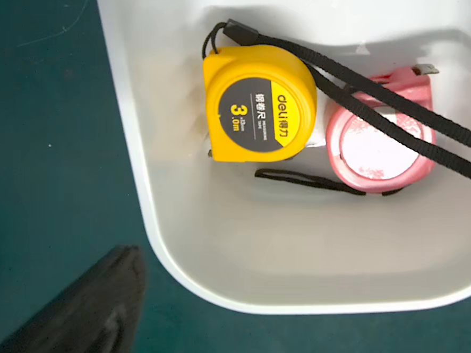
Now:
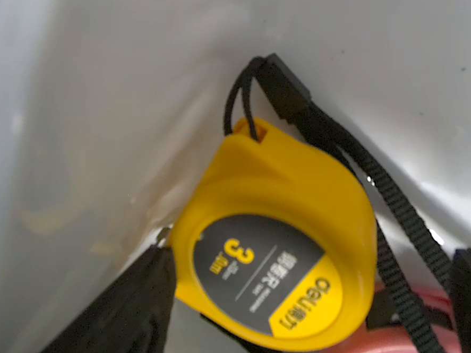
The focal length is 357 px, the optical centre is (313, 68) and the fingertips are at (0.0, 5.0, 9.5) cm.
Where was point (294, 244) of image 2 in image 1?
[256, 86]
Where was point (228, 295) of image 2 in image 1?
[250, 139]
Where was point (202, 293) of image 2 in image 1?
[239, 148]
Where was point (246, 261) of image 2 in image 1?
[245, 113]
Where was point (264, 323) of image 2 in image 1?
[275, 142]
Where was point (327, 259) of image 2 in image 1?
[273, 83]
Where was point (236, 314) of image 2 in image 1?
[260, 148]
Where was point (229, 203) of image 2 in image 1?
[220, 89]
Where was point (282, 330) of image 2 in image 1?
[284, 140]
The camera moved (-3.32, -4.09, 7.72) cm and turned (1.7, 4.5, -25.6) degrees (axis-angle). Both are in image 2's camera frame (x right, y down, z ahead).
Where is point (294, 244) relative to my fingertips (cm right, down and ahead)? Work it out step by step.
Match in image 1: (256, 86)
Lens distortion: small
Without the rotation = (256, 86) rotated by (-1.7, -4.5, 25.6) degrees = (223, 64)
Shift in y = 64 - 244 = -180 px
Pixels from centre = 64 - 68 = -4 px
Depth = (focal length · move down - pixels from centre · move ahead) / shift = (357 · (-4.09) - (-4) · 7.72) / (-180) = (-1460.13 - (-30.88)) / (-180) = -1429.25 / (-180) = 7.9 cm
Right of the camera ≈ -0.4 cm
Down from the camera ≈ 3.7 cm
Offset = (right, down, depth) - fingertips = (-0.4, 3.7, 7.9) - (0.0, 5.0, 9.5) = (-0.4, -1.3, -1.6) cm
Is that point where the fingertips would close? no
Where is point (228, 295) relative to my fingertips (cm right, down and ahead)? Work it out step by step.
Match in image 1: (250, 139)
Lens distortion: small
Without the rotation = (250, 139) rotated by (-1.7, -4.5, 25.6) degrees = (193, 110)
Shift in y = 110 - 295 = -185 px
Pixels from centre = 110 - 68 = 42 px
Depth = (focal length · move down - pixels from centre · move ahead) / shift = (357 · (-4.09) - 42 · 7.72) / (-185) = (-1460.13 - 324.24) / (-185) = -1784.37 / (-185) = 9.6 cm
Right of the camera ≈ -2.3 cm
Down from the camera ≈ 5.7 cm
Offset = (right, down, depth) - fingertips = (-2.3, 5.7, 9.6) - (0.0, 5.0, 9.5) = (-2.3, 0.7, 0.1) cm
Is that point where the fingertips would close? maybe
